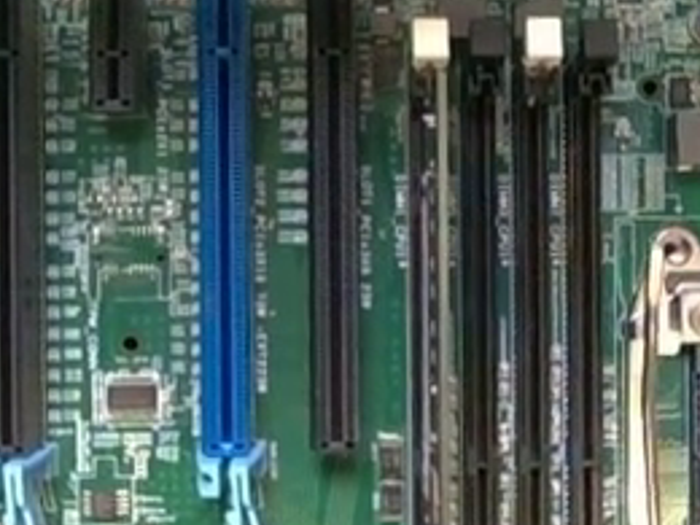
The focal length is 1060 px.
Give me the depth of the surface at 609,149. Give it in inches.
8.2 in
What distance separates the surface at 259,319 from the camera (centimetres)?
21.0 cm
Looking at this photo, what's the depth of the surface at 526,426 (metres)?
0.209 m
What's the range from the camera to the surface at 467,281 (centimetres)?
20.9 cm
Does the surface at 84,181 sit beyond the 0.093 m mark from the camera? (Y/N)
Y
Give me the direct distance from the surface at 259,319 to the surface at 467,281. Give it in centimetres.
4.1 cm
